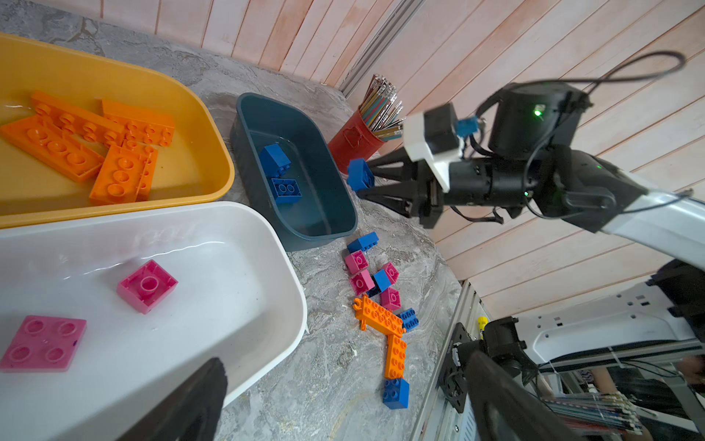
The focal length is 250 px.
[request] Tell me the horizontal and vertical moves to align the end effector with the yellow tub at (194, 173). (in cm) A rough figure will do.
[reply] Jog 19 centimetres left and 0 centimetres up.
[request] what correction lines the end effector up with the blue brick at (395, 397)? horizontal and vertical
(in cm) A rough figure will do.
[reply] I'd say 8 centimetres right and 27 centimetres down.
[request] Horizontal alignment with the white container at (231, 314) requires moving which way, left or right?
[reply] Left for the white container at (231, 314).
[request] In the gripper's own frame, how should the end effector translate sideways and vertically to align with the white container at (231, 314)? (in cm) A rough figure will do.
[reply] It's 13 centimetres left and 12 centimetres down in the gripper's frame.
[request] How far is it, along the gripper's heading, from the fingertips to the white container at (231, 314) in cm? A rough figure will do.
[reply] Approx. 15 centimetres.
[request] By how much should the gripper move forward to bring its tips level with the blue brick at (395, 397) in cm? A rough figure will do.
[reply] 15 centimetres forward.
